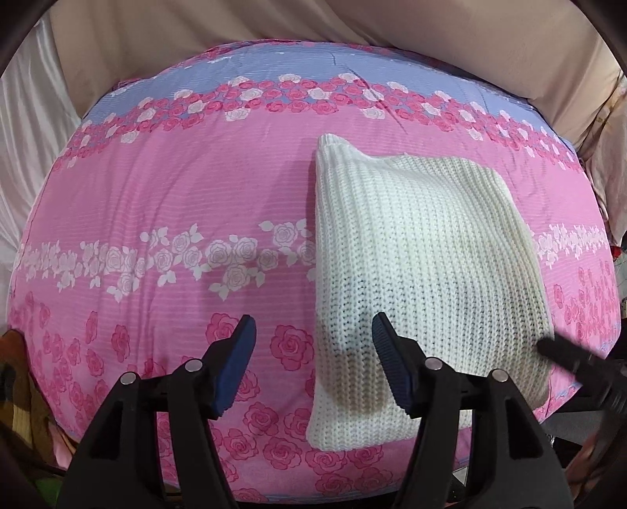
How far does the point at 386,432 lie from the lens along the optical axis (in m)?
0.111

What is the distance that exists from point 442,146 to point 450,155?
18 millimetres

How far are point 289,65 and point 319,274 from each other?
0.411 m

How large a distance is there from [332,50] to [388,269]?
52.0cm

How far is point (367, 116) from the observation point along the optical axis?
294 millimetres

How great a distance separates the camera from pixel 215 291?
0.199 metres

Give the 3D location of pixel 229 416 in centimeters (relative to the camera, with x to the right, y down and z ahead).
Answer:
(-7.1, 13.8, 16.2)

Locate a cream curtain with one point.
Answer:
(156, 35)

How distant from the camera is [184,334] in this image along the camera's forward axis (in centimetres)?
18.3

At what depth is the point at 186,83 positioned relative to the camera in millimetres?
324

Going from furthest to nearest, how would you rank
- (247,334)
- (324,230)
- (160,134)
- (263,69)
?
(263,69) → (160,134) → (324,230) → (247,334)

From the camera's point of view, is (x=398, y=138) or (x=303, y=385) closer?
(x=303, y=385)

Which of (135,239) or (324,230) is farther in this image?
(135,239)

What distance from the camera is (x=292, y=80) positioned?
324mm

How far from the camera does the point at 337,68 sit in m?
0.345

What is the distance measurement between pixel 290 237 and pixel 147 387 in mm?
176

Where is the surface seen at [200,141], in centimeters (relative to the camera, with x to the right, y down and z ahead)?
(-14.6, -14.6, 26.3)

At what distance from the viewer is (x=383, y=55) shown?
400mm

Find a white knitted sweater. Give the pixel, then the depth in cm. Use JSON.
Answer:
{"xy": [423, 250], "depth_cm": 14.6}

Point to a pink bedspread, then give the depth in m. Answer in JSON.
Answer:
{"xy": [164, 204], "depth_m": 0.225}
